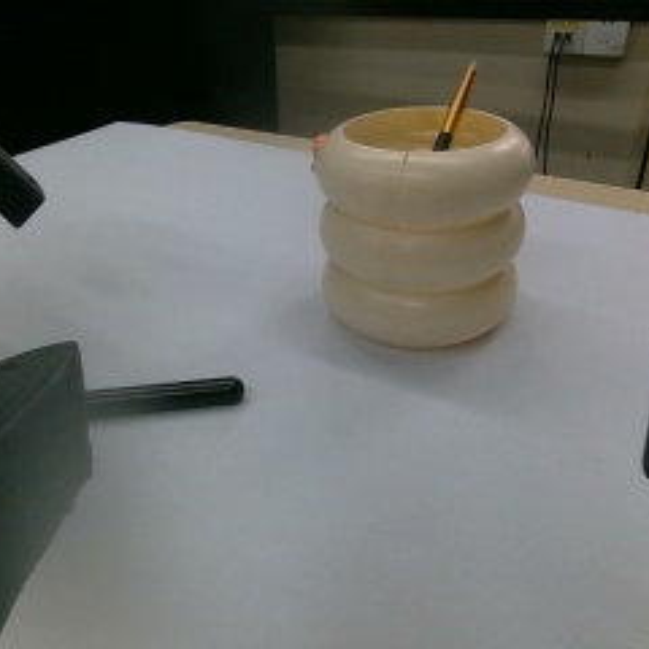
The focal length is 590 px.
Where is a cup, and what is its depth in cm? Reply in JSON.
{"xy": [423, 212], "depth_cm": 24.9}
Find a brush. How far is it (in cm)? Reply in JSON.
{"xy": [155, 398], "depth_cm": 26.5}
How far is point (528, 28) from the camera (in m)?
1.37
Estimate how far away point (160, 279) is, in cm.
37.6
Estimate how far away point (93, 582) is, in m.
0.20
